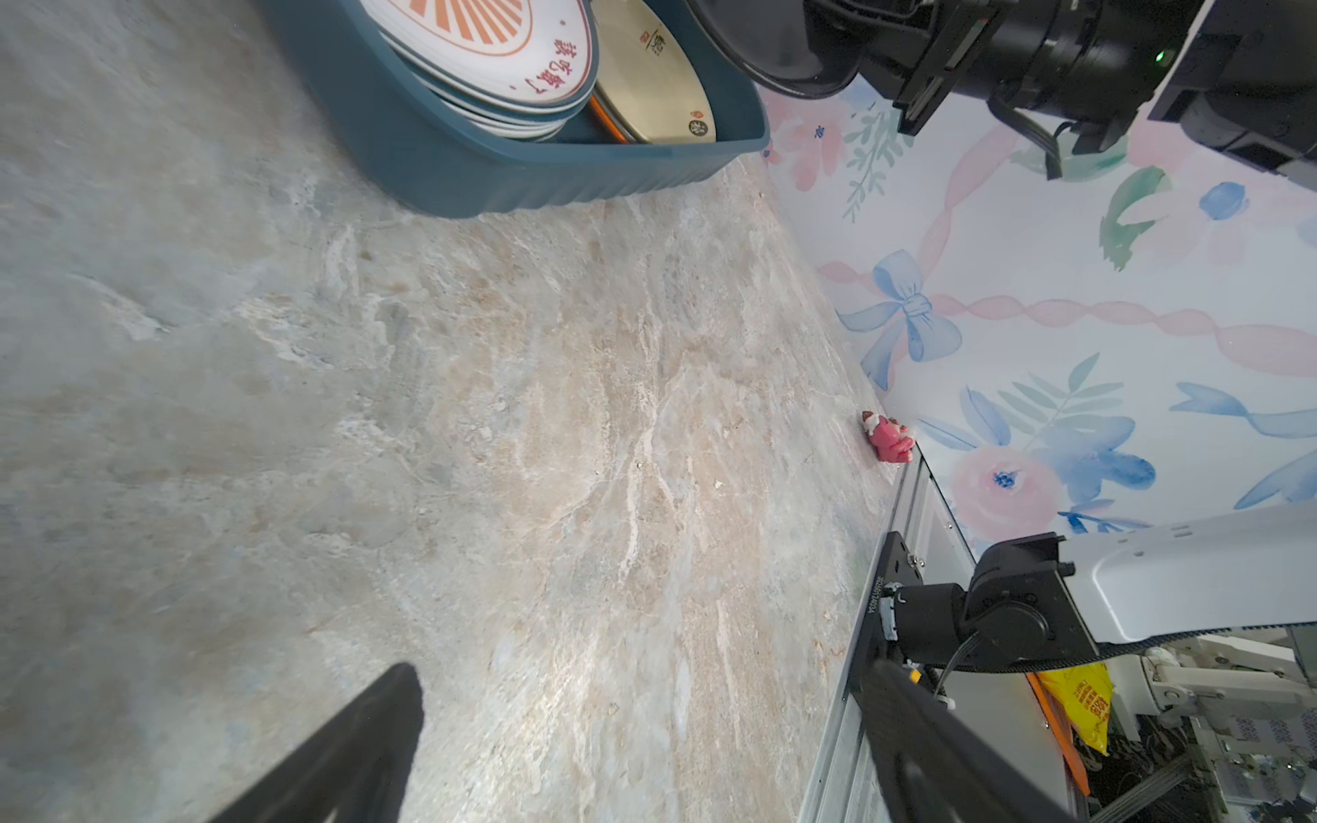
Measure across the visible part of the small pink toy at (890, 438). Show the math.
Physical size ≈ 5.8 cm
Endpoints: (879, 415), (902, 462)
Size in the image = √((902 - 879)² + (462 - 415)²) = 52 px
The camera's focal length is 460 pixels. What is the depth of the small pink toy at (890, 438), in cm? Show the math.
Depth = focal length · physical size / size in the image = 460 · 5.8 / 52 = 51.3 cm
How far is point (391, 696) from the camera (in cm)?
7.9
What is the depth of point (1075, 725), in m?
0.741
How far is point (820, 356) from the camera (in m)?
0.518
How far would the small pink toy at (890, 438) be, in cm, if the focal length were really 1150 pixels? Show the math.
Depth = focal length · physical size / size in the image = 1150 · 5.8 / 52 = 128.3 cm
